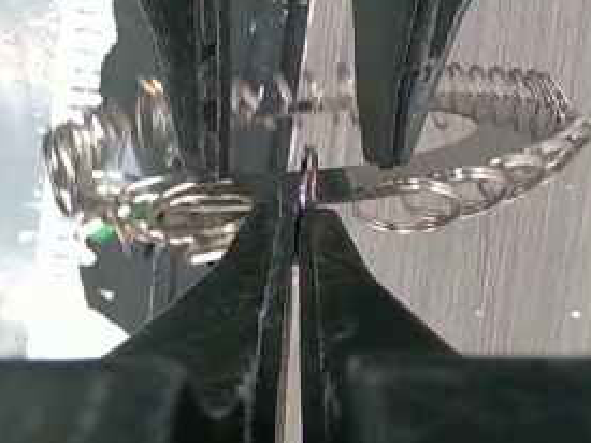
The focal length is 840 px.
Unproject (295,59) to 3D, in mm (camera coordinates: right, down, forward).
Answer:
(0, -95, 487)

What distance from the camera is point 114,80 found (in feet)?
1.571

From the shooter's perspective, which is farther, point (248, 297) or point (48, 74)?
point (48, 74)

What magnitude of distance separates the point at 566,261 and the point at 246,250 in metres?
0.448

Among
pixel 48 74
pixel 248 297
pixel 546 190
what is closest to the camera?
pixel 248 297

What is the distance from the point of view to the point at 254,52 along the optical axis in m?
0.484

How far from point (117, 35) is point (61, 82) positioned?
4.2 cm

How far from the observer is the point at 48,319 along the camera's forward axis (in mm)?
505

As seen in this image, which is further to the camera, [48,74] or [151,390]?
[48,74]

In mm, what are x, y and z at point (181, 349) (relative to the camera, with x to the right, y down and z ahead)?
(-11, 12, 82)

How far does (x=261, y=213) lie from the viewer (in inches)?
5.12

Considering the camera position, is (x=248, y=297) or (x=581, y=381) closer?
(x=581, y=381)

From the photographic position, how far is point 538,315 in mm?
530

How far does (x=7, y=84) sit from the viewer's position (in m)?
0.476

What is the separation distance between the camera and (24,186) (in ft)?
1.603

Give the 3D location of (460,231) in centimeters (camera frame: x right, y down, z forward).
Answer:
(10.1, 0.5, 51.5)

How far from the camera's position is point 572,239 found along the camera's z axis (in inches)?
20.53

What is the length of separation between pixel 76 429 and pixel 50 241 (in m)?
0.481

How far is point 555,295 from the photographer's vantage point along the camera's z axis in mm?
528

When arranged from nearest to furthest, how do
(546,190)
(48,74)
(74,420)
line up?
(74,420) < (48,74) < (546,190)

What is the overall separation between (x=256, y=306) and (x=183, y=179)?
8.0 centimetres

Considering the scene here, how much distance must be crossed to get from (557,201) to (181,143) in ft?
1.336

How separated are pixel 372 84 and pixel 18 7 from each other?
367 millimetres
